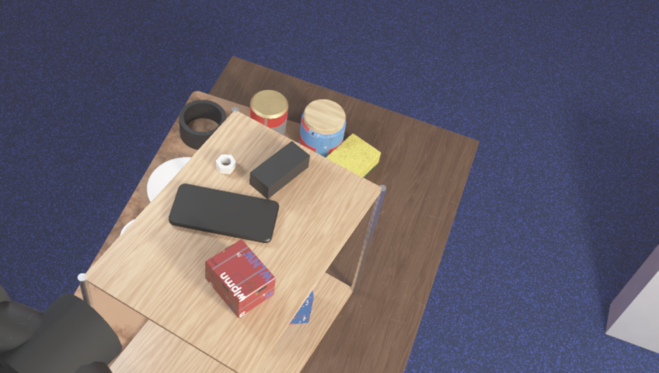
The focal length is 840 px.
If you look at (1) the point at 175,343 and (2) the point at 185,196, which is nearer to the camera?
(2) the point at 185,196

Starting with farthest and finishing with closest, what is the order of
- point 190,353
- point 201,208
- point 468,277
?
1. point 468,277
2. point 190,353
3. point 201,208

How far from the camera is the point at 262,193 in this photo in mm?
1241

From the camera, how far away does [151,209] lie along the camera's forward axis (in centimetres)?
120.7

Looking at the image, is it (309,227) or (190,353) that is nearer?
(309,227)

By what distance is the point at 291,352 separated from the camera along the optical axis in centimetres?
144.2

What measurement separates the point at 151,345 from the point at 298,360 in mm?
249

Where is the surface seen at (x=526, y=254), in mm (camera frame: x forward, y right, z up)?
(2762, 649, -224)

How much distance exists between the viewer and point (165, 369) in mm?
1398

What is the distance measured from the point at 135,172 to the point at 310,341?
58.58 inches

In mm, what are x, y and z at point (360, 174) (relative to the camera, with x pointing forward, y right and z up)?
(1653, 61, 24)

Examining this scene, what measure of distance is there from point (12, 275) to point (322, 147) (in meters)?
1.30

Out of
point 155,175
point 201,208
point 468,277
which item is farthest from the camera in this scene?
point 468,277

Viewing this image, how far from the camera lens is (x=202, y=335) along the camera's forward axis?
43.34 inches

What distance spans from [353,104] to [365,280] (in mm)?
434

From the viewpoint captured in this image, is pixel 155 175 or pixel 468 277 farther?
pixel 468 277

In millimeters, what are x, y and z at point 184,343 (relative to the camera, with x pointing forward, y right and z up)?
(1429, -247, -268)

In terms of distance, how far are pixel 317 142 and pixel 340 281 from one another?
0.950 ft

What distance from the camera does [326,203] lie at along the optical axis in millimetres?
1248

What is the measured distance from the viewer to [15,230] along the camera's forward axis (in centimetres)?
259.7

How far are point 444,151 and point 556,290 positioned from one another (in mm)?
1133

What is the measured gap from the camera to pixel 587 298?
2689 mm

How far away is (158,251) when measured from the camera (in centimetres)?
116.8
